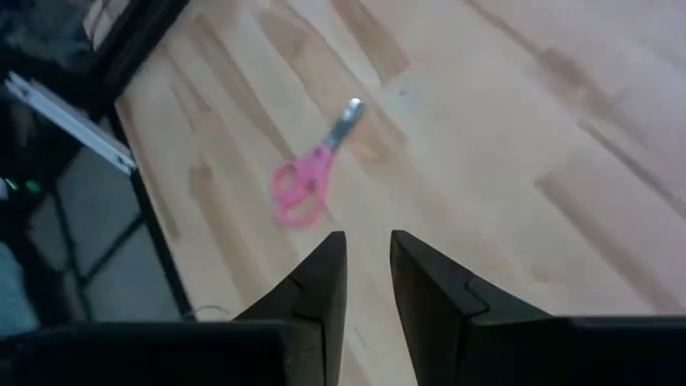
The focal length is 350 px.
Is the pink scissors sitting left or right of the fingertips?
The answer is left.
